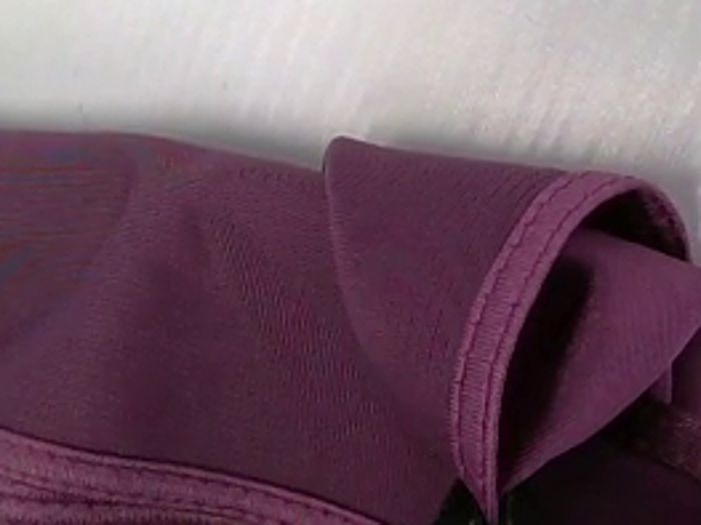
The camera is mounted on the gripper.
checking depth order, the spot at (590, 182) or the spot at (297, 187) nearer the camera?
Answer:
The spot at (590, 182) is nearer the lens.
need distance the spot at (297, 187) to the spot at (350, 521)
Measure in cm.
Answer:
Around 5.2 cm, point to point.
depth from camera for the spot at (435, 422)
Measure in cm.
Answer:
Looks like 13.3 cm.
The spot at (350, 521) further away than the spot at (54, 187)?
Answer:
Nope
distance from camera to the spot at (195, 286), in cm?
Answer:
The spot at (195, 286) sits about 17.1 cm away.
